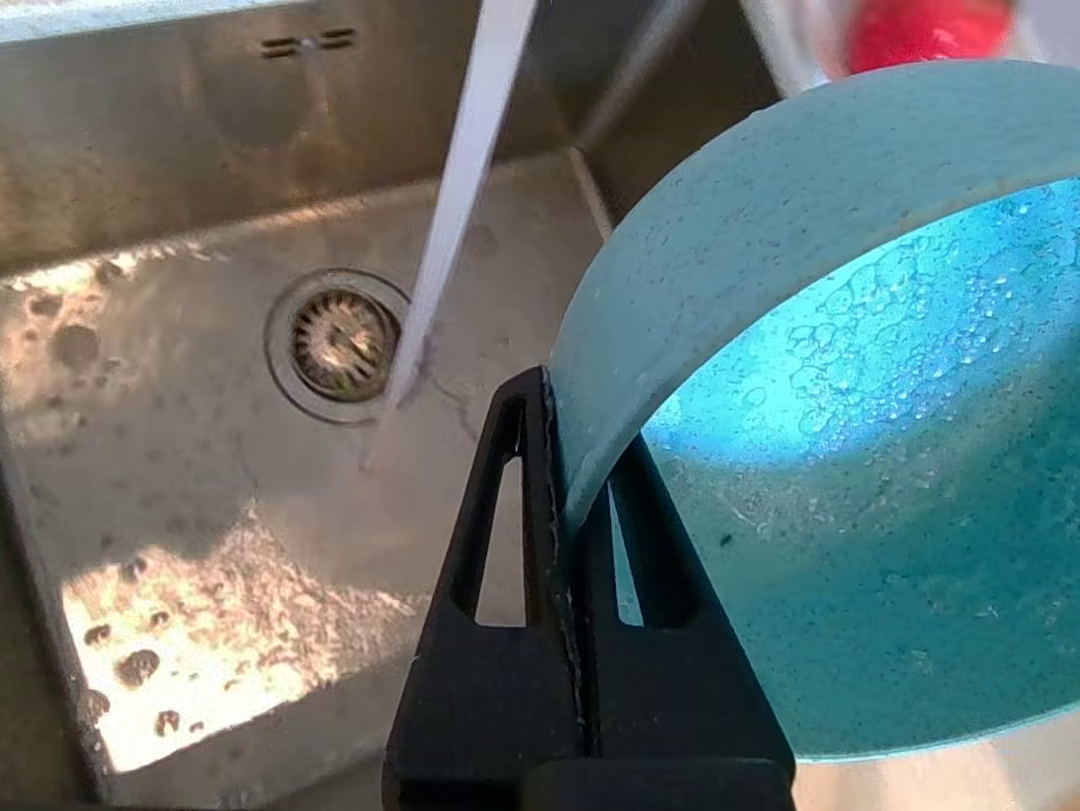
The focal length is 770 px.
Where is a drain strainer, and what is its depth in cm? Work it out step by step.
Pixel: (337, 312)
Edges: (310, 414), (349, 269)
Size in the image = sqrt((349 - 310)^2 + (414 - 269)^2) = 150 px
Physical size: about 11.1 cm
Distance from the camera = focal length * physical size / size in the image = 770 * 11.1 / 150 = 57.0 cm
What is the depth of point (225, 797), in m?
0.462
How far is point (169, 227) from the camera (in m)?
0.514
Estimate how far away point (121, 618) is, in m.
0.474
